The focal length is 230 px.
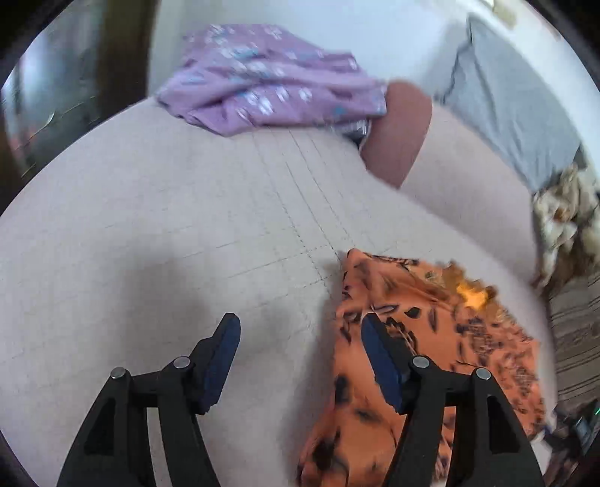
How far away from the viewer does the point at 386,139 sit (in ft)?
1.293

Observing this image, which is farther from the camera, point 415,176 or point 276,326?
point 415,176

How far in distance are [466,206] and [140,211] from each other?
57.9 centimetres

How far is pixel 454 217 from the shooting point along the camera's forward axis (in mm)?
362

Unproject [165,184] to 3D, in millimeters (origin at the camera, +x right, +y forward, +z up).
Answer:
(-124, 180, 66)

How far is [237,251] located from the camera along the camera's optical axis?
0.164 m

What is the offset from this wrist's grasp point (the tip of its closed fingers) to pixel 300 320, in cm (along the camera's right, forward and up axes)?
(0.1, 1.7, -0.7)

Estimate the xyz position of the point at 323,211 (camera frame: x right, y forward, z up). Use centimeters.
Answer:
(2.4, 22.2, 4.4)

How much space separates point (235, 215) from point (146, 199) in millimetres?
83

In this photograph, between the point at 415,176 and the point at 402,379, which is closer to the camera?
the point at 402,379

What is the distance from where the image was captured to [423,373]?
0.063 metres

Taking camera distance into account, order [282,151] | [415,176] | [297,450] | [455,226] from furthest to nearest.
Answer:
[415,176] → [455,226] → [282,151] → [297,450]

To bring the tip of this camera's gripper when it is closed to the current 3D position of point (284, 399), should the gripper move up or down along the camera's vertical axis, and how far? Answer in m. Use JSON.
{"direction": "down", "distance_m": 0.047}

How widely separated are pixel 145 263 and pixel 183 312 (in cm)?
4.6

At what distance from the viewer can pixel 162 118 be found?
0.248 m

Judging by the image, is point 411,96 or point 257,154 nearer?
point 257,154

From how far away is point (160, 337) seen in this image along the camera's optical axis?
111 millimetres

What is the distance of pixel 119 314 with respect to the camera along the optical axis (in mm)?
107

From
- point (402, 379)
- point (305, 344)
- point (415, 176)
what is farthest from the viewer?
point (415, 176)

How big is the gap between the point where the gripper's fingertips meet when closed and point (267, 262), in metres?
0.052

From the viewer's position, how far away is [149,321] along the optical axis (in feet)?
0.371

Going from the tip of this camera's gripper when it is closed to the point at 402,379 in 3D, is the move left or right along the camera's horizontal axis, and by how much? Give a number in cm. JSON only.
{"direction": "right", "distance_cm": 3.6}

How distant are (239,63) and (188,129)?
0.163 m

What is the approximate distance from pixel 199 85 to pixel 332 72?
0.234m

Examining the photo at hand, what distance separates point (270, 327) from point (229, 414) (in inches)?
2.37

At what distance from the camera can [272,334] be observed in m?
0.136

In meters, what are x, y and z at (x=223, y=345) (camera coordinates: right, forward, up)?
(-0.031, 0.086, -0.037)
